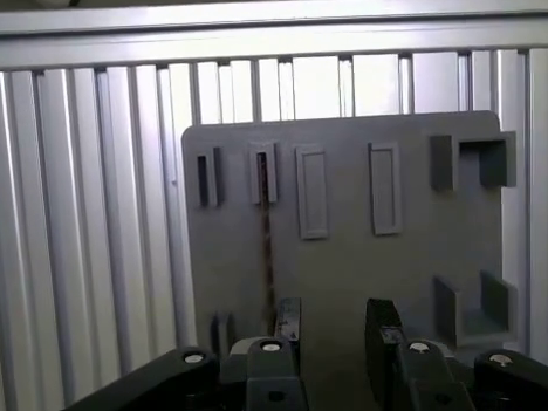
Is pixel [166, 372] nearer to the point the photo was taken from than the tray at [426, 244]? Yes.
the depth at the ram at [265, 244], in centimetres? About 30.2 centimetres.
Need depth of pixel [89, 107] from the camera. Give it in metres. About 0.303 metres.
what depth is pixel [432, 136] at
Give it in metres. About 0.286 metres.
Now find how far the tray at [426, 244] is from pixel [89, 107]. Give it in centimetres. About 23.7 centimetres.
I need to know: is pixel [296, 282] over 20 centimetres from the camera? Yes.
